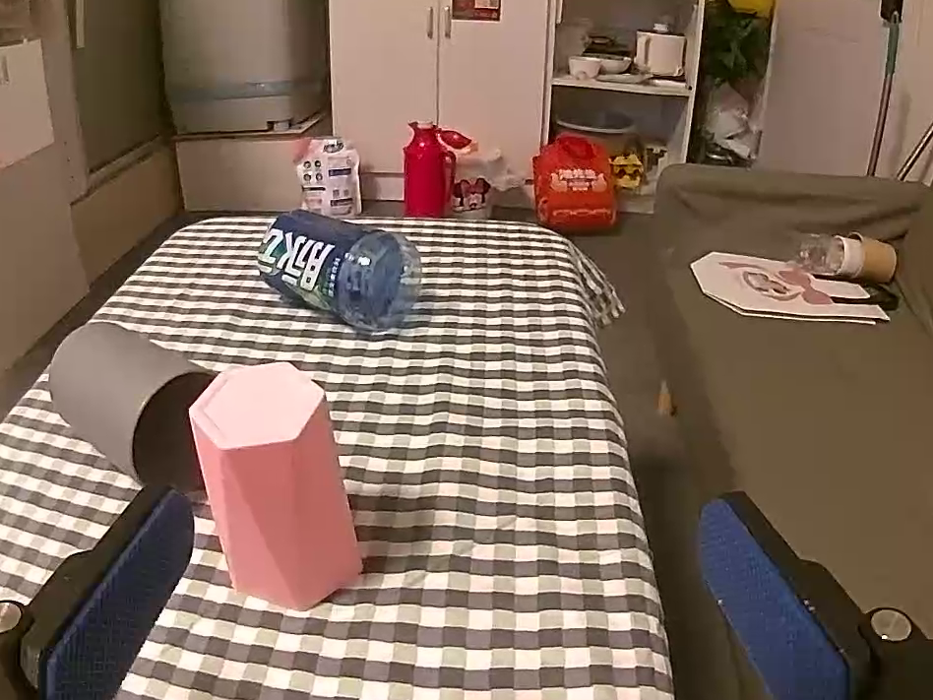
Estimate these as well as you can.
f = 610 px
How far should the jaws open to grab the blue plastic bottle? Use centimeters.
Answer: Approx. 6.3 cm
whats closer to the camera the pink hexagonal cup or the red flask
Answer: The pink hexagonal cup
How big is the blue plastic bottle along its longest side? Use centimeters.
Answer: Approx. 12.3 cm
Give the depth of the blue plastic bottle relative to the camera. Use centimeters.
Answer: Approx. 40.4 cm
